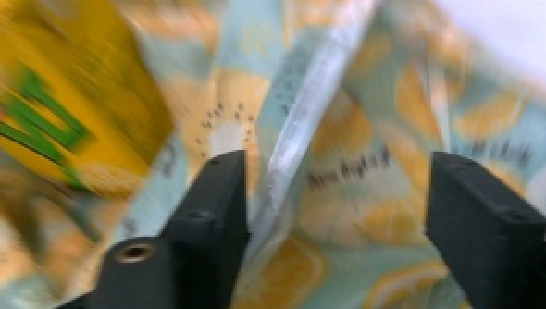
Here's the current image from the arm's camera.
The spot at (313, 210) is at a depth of 14.4cm.
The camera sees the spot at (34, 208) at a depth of 18.9cm.
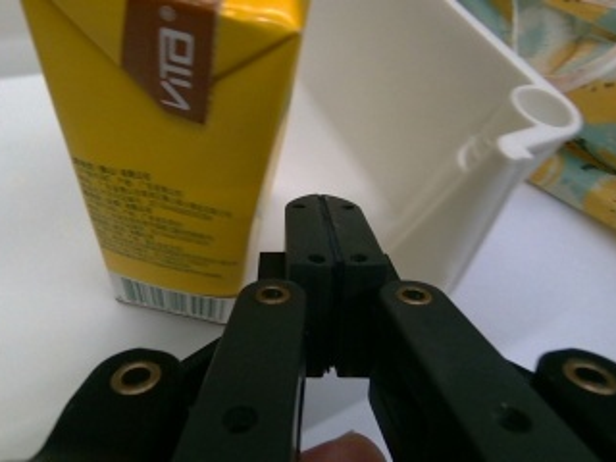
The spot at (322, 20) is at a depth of 18.9cm.
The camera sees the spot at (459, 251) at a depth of 11.8cm.
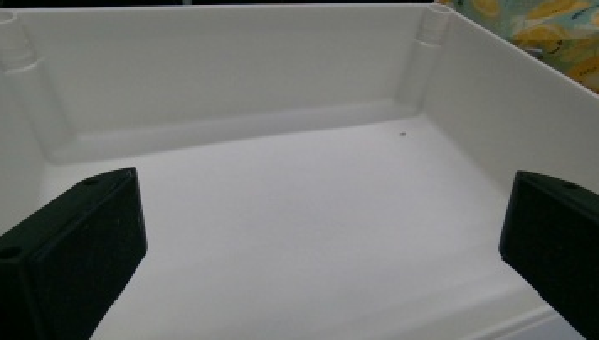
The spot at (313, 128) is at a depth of 27.9cm.
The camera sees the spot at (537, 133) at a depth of 21.7cm.
